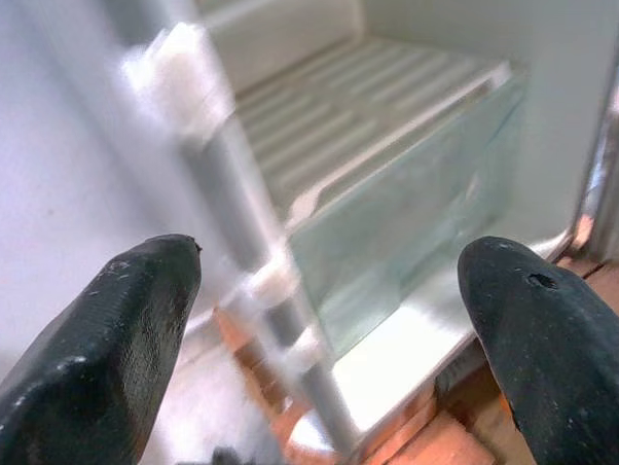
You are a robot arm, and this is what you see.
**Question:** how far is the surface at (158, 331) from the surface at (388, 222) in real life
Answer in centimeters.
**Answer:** 35.8

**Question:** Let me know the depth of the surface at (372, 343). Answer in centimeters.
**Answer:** 48.5

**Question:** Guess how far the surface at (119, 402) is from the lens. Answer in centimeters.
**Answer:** 6.3

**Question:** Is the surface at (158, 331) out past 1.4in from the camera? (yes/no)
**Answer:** yes

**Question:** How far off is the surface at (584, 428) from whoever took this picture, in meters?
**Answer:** 0.062

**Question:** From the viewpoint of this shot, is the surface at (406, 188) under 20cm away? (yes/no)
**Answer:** no

